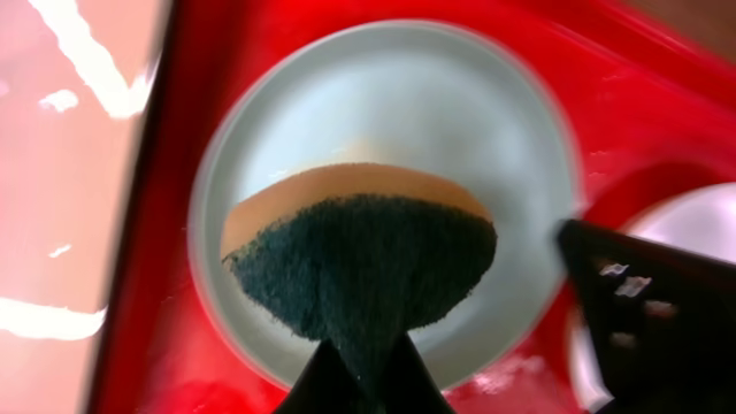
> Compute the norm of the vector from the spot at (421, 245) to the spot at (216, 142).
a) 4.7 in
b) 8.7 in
a
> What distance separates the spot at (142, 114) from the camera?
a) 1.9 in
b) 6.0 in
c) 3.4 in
b
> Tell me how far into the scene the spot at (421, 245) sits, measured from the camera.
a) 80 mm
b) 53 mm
a
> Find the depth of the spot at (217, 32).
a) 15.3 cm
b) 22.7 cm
a
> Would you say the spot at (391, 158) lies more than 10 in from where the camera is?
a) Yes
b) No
b
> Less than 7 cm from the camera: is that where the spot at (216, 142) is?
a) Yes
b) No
b
